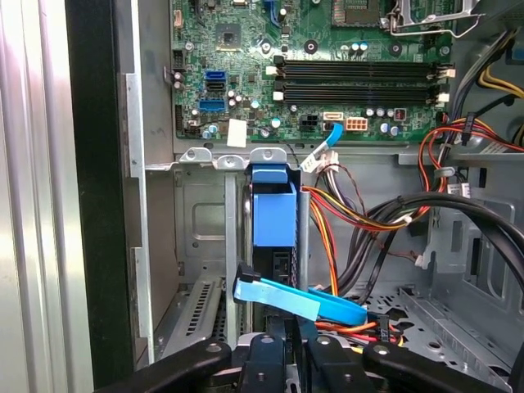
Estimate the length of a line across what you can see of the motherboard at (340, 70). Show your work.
Real size ≈ 24.8 cm
Endpoints: (170, 70), (453, 71)
Size in the image = √((453 − 170)² + (71 − 70)²) = 283 px
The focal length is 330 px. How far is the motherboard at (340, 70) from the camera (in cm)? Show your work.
Distance from the camera = focal length × real size / size in the image = 330 × 24.8 / 283 = 28.9 cm
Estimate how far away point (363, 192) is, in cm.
32.2
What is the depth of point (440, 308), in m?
0.30
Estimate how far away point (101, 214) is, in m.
0.14
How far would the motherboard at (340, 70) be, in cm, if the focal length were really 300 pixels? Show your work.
Distance from the camera = focal length × real size / size in the image = 300 × 24.8 / 283 = 26.3 cm
